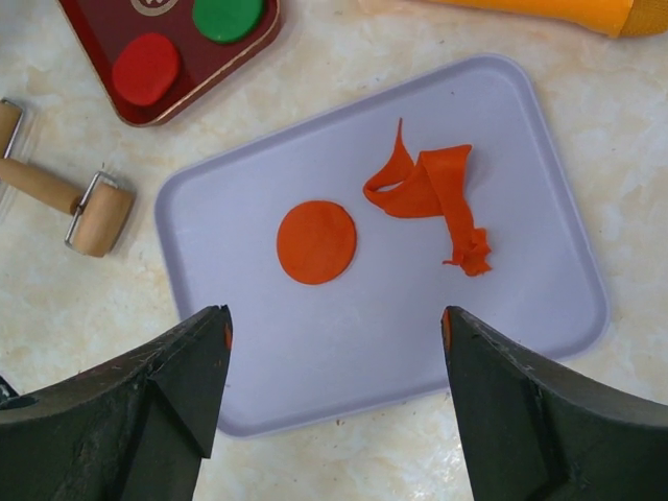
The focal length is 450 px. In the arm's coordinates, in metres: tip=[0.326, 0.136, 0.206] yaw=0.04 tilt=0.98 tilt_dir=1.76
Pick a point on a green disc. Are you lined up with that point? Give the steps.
Green disc: at (230, 28)
Going straight down, the gripper lands at: (392, 305)
Gap right in the picture ≈ -0.132 m
Gap up in the picture ≈ 0.226 m
Picture right, in the arm's axes = (cos(yaw), sin(yaw)) = (cos(0.04), sin(0.04)) = (0.999, 0.040)
Picture up, in the arm's axes = (-sin(yaw), cos(yaw)) = (-0.040, 0.999)
Move = gap right · picture right + gap up · picture up = -0.132 · (0.999, 0.040) + 0.226 · (-0.040, 0.999) = (-0.141, 0.220) m
New position = tip + move = (0.326, 0.136) + (-0.141, 0.220) = (0.185, 0.356) m
Length of the move = √((-0.141)² + 0.220²) = 0.261 m
Lined up (within 0.02 m)? 0.261 ≥ 0.02, so no
